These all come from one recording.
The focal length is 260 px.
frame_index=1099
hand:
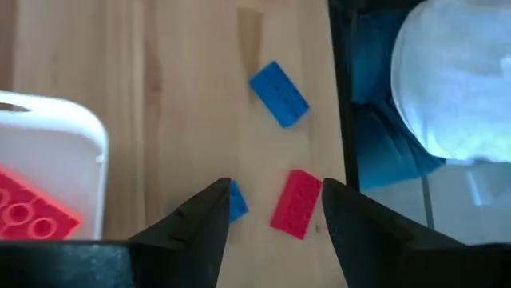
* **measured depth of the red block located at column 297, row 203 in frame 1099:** 10.5 inches.
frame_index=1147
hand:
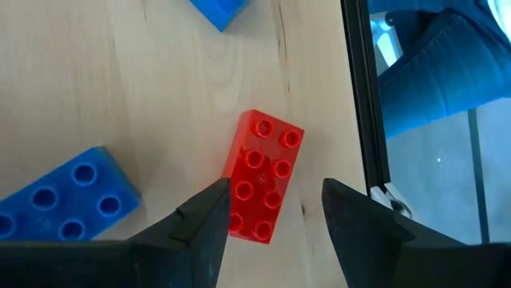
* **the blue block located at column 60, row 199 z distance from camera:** 3.9 inches.
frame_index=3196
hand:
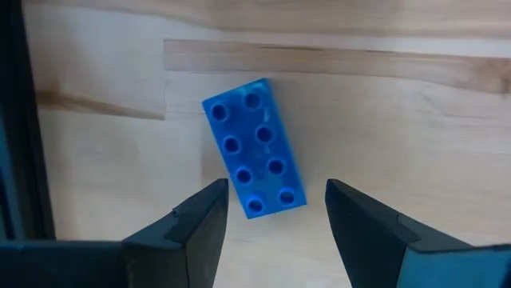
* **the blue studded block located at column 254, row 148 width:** 1.2 inches.
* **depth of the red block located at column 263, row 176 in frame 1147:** 5.1 inches.
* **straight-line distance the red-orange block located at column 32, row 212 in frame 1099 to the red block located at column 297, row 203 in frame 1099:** 8.4 inches.
